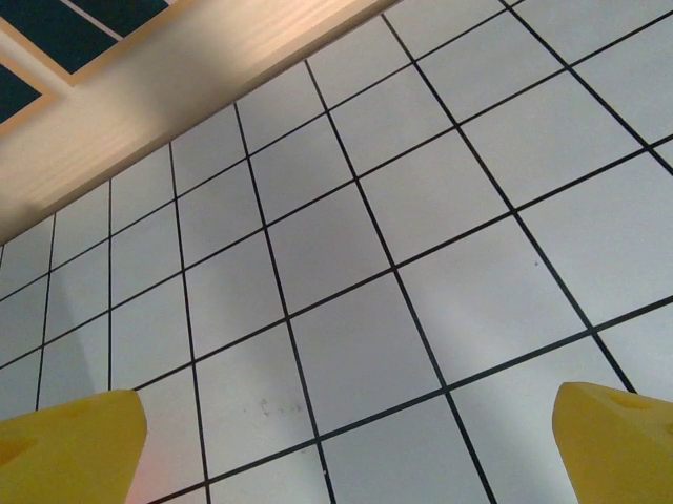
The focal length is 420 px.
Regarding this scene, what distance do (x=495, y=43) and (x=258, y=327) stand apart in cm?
34.0

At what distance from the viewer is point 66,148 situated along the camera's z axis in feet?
1.723

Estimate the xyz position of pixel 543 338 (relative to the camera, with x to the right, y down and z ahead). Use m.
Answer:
(0.135, 0.054, 0.270)

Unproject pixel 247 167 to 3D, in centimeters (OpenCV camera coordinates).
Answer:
(-9.6, -9.6, 44.9)

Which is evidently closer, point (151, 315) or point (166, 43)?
point (151, 315)

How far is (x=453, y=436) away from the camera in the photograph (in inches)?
10.53

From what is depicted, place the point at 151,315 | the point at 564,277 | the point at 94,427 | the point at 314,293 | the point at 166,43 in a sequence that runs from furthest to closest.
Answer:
the point at 166,43 → the point at 151,315 → the point at 314,293 → the point at 564,277 → the point at 94,427

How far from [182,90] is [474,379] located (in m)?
0.462

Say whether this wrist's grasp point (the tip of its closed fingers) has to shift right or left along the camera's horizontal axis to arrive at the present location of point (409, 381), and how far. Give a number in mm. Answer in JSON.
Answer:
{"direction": "right", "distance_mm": 50}

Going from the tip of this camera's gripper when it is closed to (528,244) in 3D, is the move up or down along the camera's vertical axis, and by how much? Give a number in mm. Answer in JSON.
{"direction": "up", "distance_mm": 43}

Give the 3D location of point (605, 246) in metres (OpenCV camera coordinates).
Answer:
(0.182, -0.007, 0.278)

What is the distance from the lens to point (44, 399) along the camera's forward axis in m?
0.429

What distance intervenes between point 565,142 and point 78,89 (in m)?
0.509

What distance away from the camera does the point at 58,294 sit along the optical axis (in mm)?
492

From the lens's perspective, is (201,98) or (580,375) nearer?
(580,375)

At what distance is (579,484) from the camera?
8.6 cm

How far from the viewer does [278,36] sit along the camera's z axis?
0.486 metres

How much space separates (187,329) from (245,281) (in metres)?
0.072

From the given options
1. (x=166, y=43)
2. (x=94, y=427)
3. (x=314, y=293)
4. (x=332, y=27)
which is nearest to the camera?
(x=94, y=427)

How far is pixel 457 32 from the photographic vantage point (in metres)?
0.409

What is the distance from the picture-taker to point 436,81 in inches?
15.52

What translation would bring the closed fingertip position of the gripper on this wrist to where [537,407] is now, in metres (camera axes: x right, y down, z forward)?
(0.123, 0.060, 0.163)

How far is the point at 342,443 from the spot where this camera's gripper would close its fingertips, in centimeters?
22.3

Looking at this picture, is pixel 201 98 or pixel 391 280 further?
pixel 201 98

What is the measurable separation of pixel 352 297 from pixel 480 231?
0.366 feet

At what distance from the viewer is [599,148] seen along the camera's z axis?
0.306 m

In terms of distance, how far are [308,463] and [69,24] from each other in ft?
1.567
